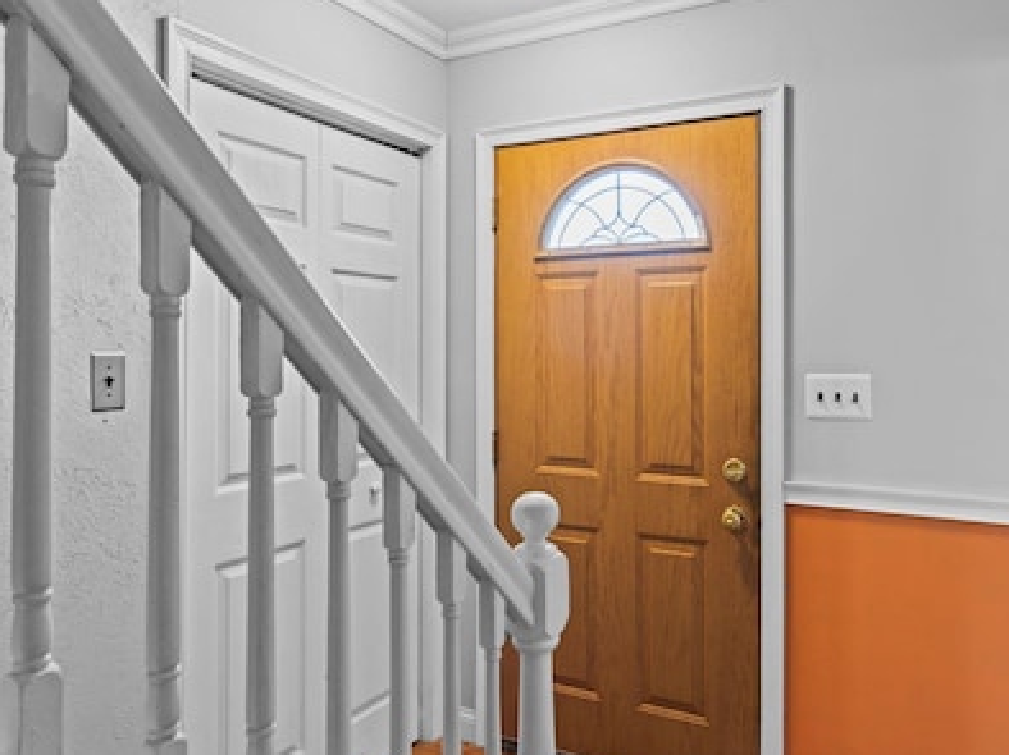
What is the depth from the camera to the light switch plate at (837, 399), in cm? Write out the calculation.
Edge pixels: (803, 396), (871, 396)
Physical size across the line of sight ≈ 17.7 cm
Size in pixels = 871 - 803 = 68 px
Focal length ≈ 870 px
Depth = focal length × physical size / size in pixels = 870 × 17.7 / 68 = 226.5 cm
